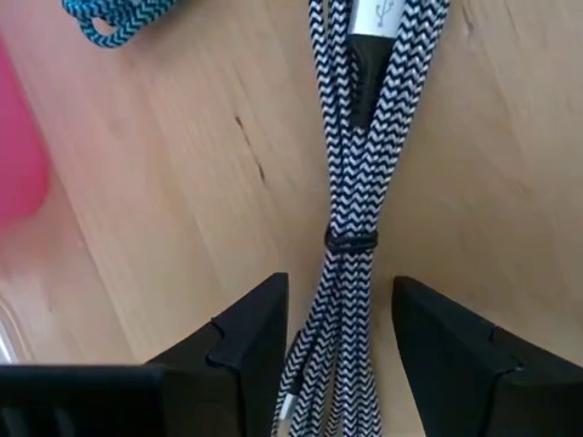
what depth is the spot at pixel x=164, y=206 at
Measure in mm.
The camera is 124 mm from the spot at pixel x=164, y=206.

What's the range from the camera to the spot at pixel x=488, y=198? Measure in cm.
The camera is 9.2 cm from the spot at pixel x=488, y=198.

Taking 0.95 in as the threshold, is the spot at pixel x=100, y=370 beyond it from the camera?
Yep.

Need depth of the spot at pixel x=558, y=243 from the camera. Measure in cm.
8.8 cm from the camera.

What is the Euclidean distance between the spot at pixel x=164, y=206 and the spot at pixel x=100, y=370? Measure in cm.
It comes to 9.2 cm.

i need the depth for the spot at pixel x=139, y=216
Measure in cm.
It's about 12.8 cm away.

